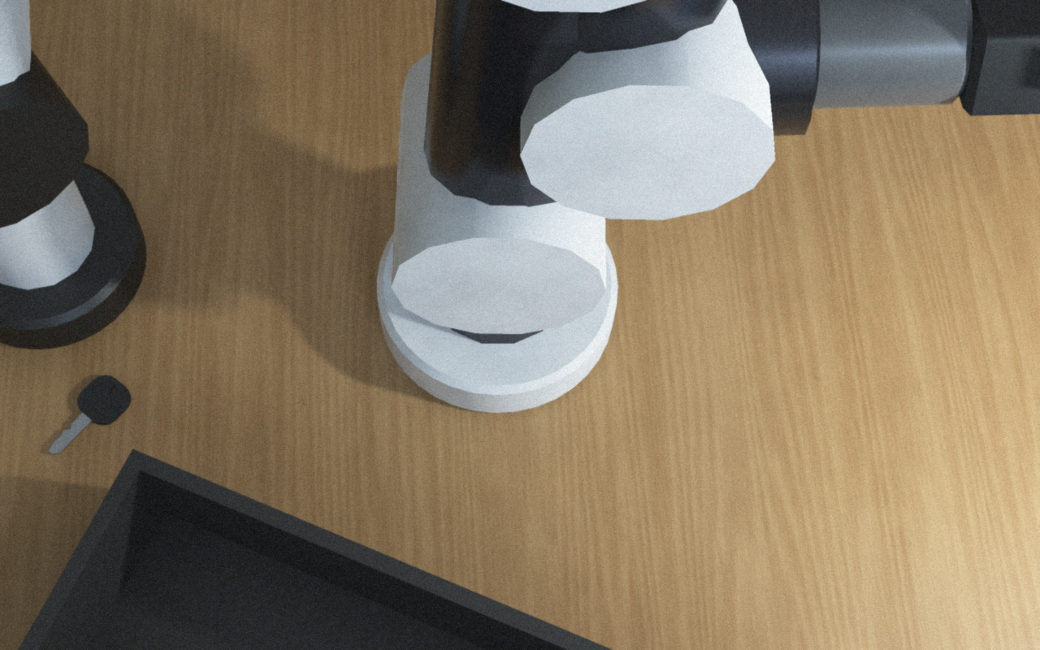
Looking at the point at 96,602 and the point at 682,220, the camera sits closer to the point at 96,602.
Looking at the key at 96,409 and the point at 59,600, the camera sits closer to the point at 59,600.
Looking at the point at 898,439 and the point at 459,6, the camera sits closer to the point at 459,6.
